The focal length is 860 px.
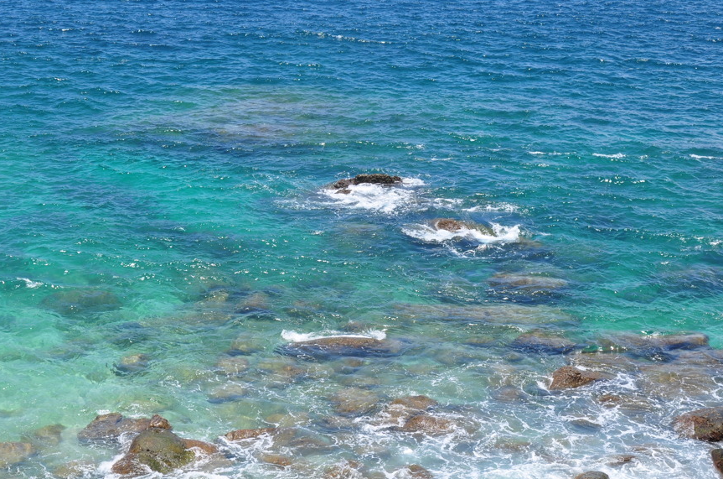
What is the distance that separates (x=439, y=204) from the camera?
42.0 meters

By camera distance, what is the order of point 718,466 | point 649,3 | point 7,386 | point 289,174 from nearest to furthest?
point 718,466 → point 7,386 → point 289,174 → point 649,3

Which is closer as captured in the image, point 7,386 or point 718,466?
point 718,466

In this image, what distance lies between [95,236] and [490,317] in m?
18.2

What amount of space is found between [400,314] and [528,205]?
40.1 feet

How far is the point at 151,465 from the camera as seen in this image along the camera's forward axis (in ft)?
81.4

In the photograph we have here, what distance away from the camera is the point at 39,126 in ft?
166

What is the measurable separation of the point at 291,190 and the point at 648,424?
22657mm

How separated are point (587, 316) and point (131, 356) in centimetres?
1705

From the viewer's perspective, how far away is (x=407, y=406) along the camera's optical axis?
27732mm

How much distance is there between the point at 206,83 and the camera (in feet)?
189

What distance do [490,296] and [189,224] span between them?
1481cm

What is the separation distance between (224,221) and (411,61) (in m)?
26.3

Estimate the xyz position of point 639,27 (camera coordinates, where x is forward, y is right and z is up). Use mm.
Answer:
(67601, 22063, 16812)

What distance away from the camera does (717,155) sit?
156 ft

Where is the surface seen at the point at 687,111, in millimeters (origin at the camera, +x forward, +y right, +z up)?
(53206, 20323, 7939)

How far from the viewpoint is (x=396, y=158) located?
47.5 meters

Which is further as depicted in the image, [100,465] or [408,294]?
[408,294]

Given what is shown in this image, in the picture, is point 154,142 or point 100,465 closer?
point 100,465

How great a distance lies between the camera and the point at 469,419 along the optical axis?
1073 inches

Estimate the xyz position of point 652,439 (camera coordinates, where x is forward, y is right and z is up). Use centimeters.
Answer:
(2612, 882, -605)

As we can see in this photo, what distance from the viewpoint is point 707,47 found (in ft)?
208

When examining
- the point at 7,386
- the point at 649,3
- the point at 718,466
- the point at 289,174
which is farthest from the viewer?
the point at 649,3
